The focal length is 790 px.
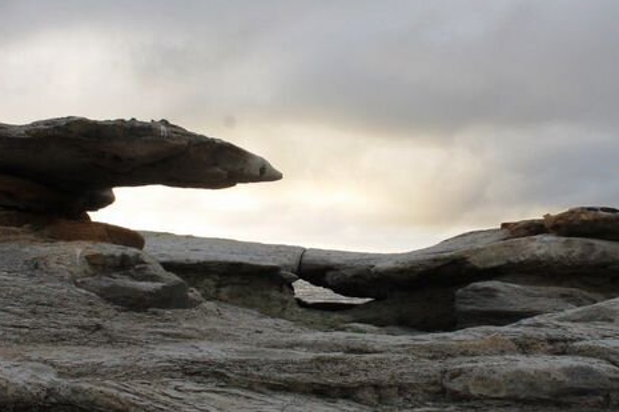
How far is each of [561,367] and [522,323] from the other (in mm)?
3520

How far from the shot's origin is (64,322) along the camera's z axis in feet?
61.3

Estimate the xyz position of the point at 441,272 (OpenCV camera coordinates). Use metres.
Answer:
(5.45, 2.75, 32.58)

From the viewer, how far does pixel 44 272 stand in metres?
20.4

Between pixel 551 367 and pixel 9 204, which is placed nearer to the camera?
pixel 551 367

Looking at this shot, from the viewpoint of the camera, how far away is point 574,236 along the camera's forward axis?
30.8m

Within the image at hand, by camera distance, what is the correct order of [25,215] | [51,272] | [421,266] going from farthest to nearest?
1. [421,266]
2. [25,215]
3. [51,272]

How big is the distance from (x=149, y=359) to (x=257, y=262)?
58.3ft

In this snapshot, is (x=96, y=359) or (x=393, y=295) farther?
(x=393, y=295)

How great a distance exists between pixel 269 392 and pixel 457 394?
387 centimetres

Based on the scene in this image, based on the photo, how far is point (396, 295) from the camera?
1374 inches

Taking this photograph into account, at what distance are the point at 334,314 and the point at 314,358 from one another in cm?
1712

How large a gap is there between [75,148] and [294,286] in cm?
1884

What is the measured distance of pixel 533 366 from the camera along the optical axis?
53.9 feet

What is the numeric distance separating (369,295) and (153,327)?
17886 millimetres

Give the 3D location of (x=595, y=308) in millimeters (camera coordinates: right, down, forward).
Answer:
(7838, 2809, 21456)

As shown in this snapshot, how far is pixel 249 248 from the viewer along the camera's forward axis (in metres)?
37.4

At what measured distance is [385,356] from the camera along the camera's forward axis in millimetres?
17260

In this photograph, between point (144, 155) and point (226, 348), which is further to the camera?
point (144, 155)

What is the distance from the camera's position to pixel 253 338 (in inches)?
750

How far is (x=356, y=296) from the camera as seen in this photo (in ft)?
120

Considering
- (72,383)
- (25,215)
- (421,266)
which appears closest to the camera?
(72,383)

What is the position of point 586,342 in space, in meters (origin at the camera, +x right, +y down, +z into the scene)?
(6.25, 3.07, 17.71)
